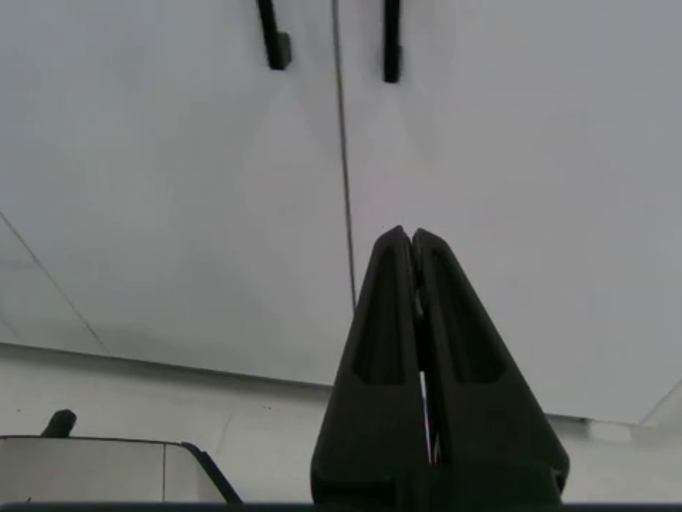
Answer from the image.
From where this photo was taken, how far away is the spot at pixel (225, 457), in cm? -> 73.0cm.
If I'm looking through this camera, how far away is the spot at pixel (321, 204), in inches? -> 16.8in.
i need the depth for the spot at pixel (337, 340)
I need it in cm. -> 60.3cm.
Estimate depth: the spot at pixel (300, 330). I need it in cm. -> 59.8cm.
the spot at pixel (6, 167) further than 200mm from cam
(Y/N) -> Y.
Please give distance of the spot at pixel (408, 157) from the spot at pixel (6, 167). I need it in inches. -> 14.4in.
